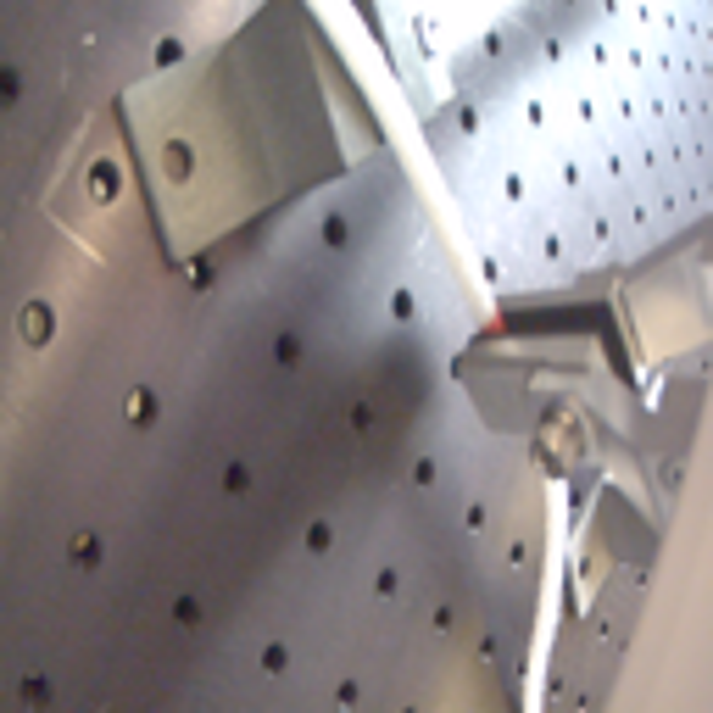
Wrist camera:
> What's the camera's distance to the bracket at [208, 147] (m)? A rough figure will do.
About 0.11 m.
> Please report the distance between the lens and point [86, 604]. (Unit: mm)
About 101 mm.
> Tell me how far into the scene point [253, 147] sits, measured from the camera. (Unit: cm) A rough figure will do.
About 12 cm.
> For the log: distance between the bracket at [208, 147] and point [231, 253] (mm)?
About 17 mm.
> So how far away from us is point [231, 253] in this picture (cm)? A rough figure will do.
About 12 cm.
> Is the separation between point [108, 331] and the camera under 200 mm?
Yes.
